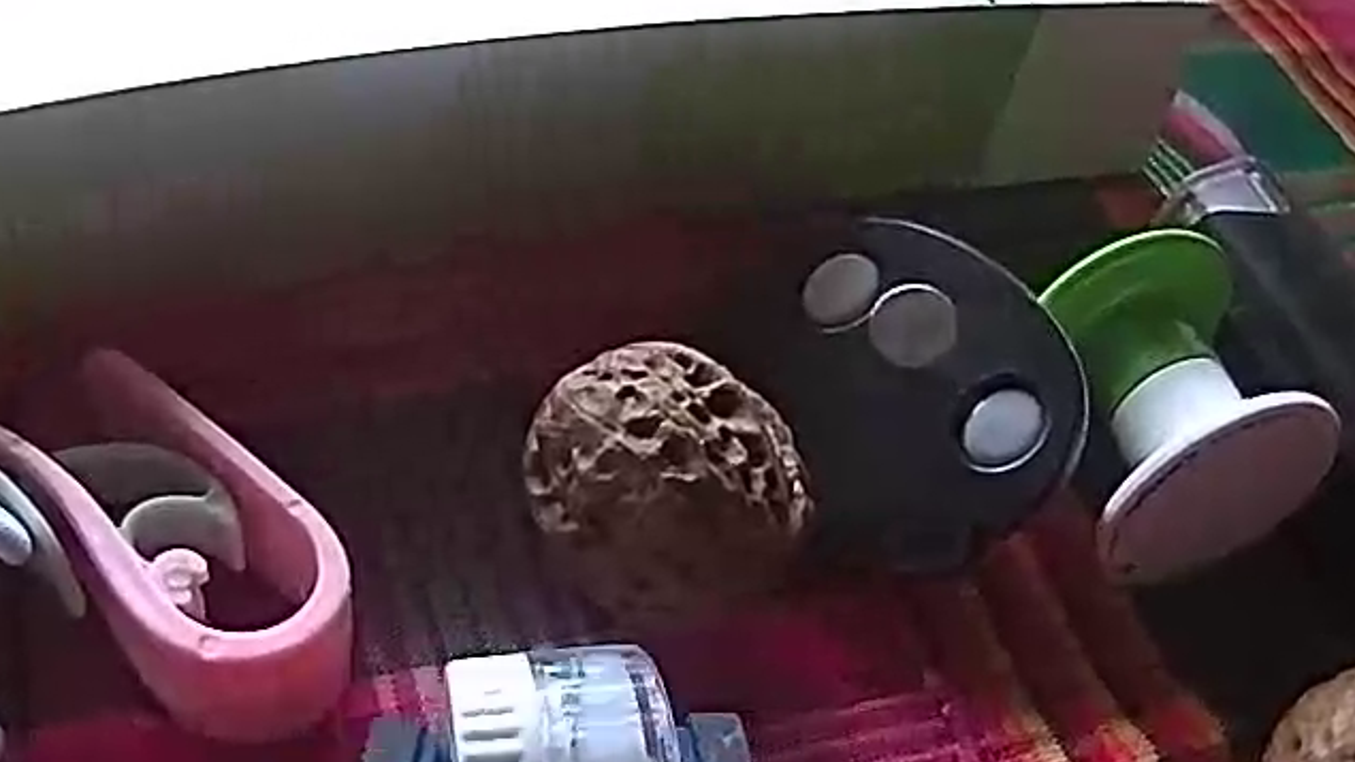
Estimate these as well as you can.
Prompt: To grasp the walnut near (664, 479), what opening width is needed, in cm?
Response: 3 centimetres

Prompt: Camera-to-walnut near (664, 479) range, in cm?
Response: 13 centimetres

